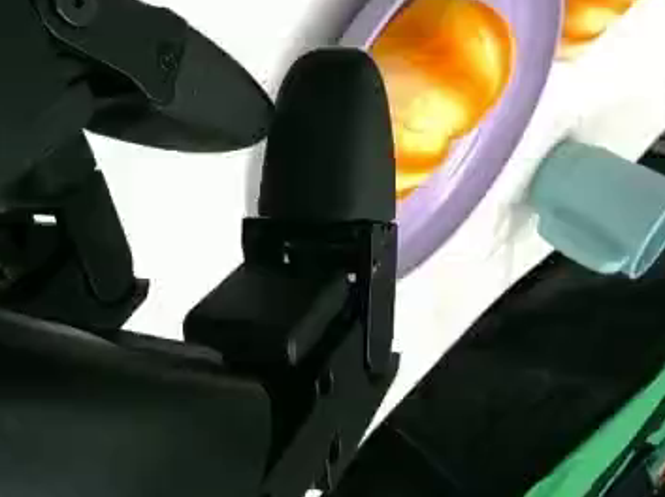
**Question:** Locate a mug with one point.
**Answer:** (603, 209)

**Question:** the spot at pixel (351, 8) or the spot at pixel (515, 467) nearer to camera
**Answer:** the spot at pixel (351, 8)

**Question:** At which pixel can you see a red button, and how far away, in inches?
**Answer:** no red button in this image

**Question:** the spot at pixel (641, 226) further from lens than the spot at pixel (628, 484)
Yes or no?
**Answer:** no

